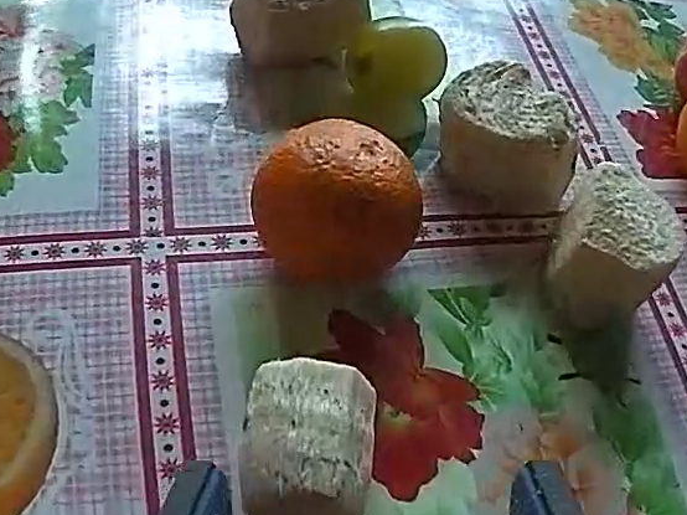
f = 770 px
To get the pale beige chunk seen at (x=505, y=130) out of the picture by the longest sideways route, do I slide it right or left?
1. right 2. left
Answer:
2. left
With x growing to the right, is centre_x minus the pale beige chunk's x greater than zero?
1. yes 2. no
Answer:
2. no
